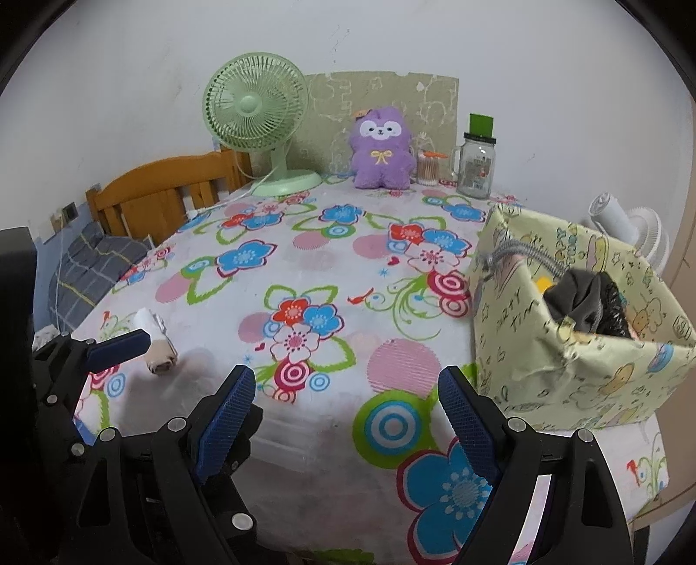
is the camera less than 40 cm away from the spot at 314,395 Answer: yes
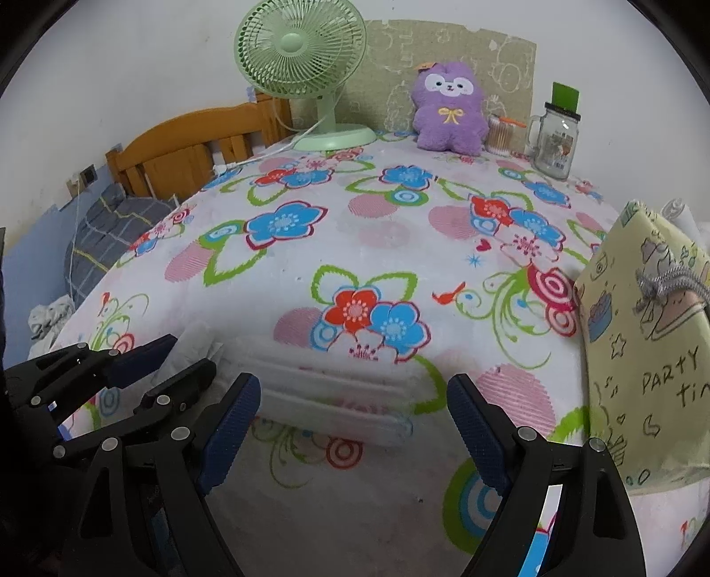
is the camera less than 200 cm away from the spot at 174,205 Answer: yes
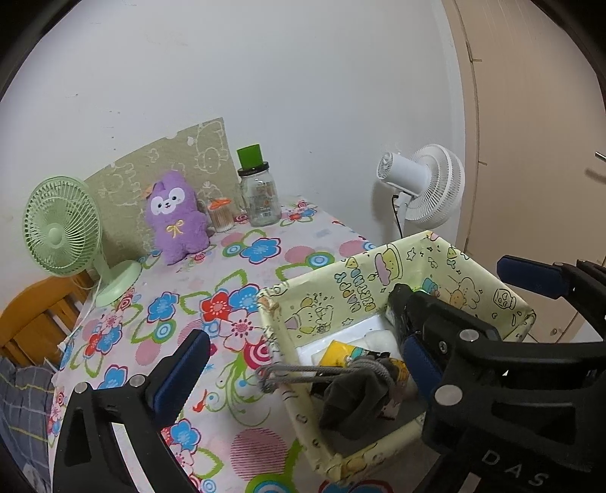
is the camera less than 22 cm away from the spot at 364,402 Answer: yes
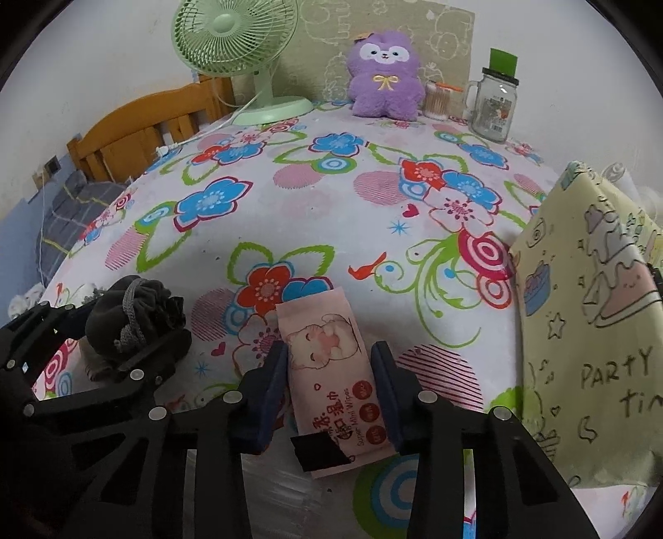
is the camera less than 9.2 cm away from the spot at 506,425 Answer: yes
